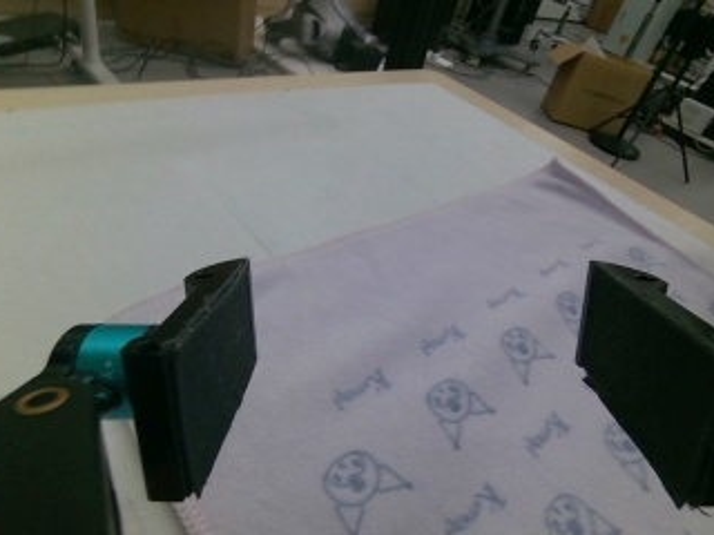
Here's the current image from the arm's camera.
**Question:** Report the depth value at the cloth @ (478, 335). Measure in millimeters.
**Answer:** The depth is 237 millimeters.

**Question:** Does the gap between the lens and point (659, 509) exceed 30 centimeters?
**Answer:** No

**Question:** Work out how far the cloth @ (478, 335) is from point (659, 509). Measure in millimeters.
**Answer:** Close to 100 millimeters.

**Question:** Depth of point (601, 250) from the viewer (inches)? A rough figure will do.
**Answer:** Around 13 inches.

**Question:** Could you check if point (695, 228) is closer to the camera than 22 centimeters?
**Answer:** No

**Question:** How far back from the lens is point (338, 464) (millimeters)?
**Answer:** 171 millimeters, roughly.

